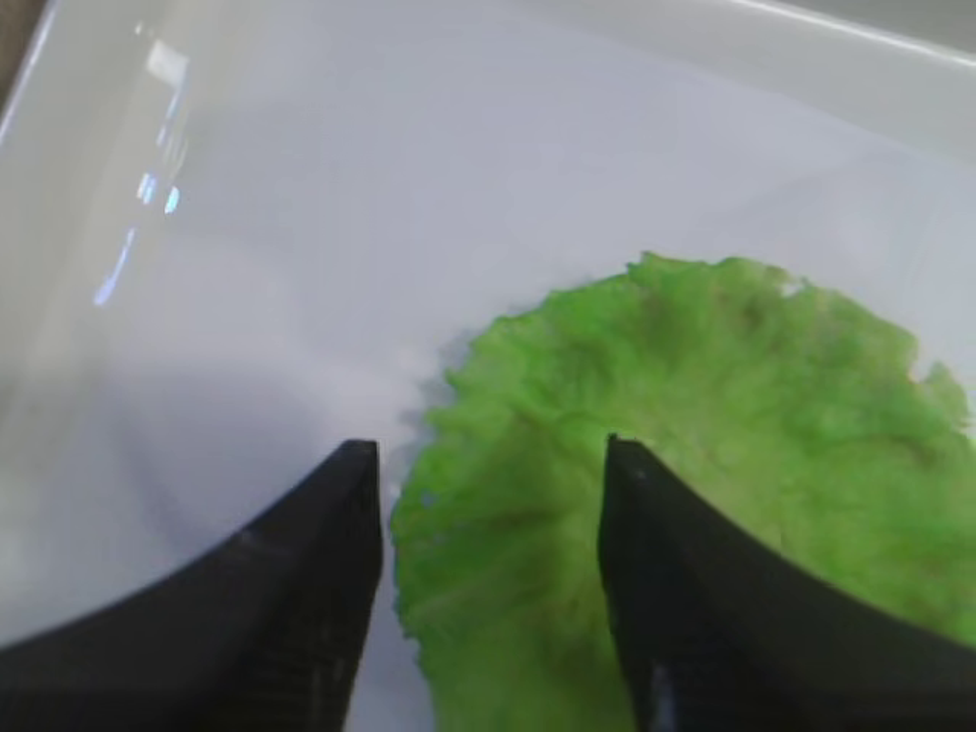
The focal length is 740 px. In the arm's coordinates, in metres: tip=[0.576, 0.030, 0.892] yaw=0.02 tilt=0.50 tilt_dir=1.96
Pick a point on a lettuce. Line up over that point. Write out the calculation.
Lettuce: at (781, 403)
Spot straight below the gripper: (516, 478)
Offset right in the picture ≈ 0.052 m
Offset up in the picture ≈ 0.016 m
Picture right, in the arm's axes = (cos(yaw), sin(yaw)) = (cos(0.02), sin(0.02)) = (1.000, 0.020)
Picture up, in the arm's axes = (-sin(yaw), cos(yaw)) = (-0.020, 1.000)
Move = offset right × picture right + offset up × picture up = 0.052 × (1.000, 0.020) + 0.016 × (-0.020, 1.000) = (0.052, 0.017) m
Target = tip + move = (0.576, 0.030) + (0.052, 0.017) = (0.628, 0.047) m
Length of the move = √(0.052² + 0.017²) = 0.055 m
Lined up already (within 0.02 m)? 0.055 ≥ 0.02, so no
